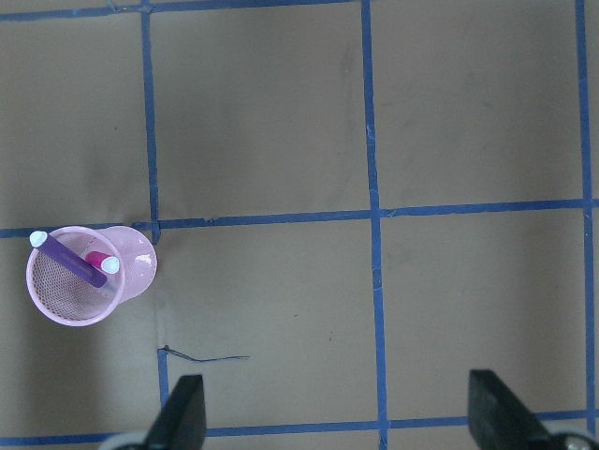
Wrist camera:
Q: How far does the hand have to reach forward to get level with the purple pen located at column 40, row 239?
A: 21cm
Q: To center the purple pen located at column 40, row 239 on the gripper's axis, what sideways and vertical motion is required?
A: left by 23cm, then up by 2cm
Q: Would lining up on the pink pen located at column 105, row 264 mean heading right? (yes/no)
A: no
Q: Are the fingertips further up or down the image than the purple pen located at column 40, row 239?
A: down
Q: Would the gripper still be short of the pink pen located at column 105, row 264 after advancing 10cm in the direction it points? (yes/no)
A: yes
